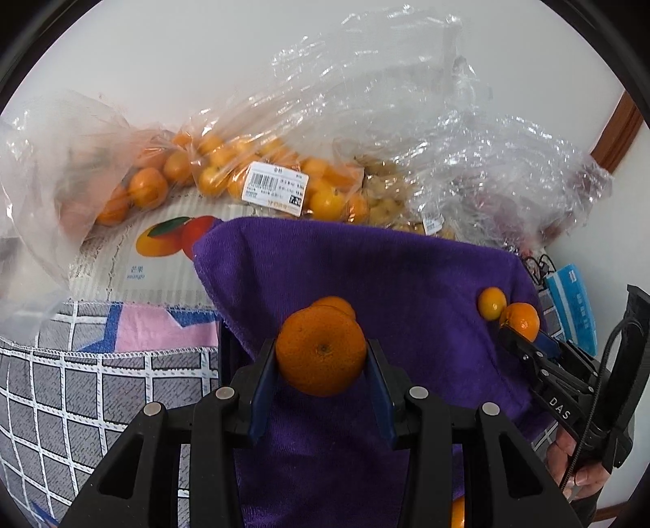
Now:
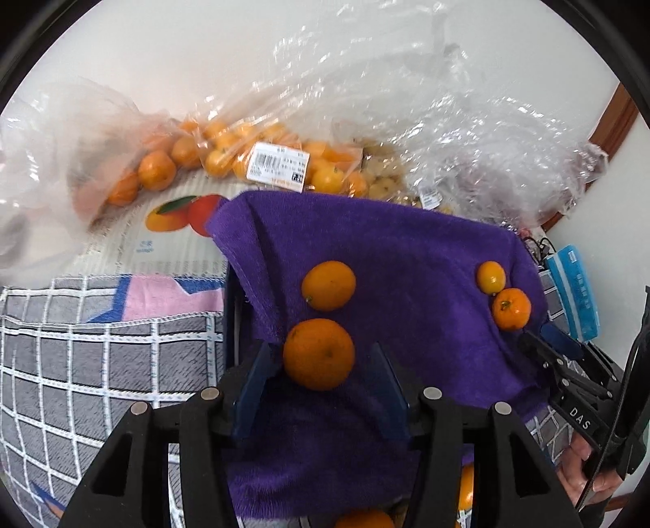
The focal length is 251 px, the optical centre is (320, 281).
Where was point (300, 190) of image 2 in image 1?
[298, 214]
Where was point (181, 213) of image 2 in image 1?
[174, 236]
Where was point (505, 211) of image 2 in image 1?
[508, 232]
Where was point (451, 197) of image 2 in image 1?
[454, 220]
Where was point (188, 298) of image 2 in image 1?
[181, 331]
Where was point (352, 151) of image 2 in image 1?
[353, 173]
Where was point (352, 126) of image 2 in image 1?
[354, 144]
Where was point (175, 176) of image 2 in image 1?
[167, 195]
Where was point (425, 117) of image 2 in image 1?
[430, 136]
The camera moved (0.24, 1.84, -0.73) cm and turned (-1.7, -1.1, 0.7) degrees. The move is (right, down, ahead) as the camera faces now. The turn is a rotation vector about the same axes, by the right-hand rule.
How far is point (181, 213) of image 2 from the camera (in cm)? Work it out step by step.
Same point in image 1: (174, 236)
Lens distortion: too large to triangulate
Depth ≈ 18.9 cm
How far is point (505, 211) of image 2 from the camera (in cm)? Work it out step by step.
Same point in image 1: (508, 232)
Lens distortion: too large to triangulate
Depth ≈ 24.4 cm
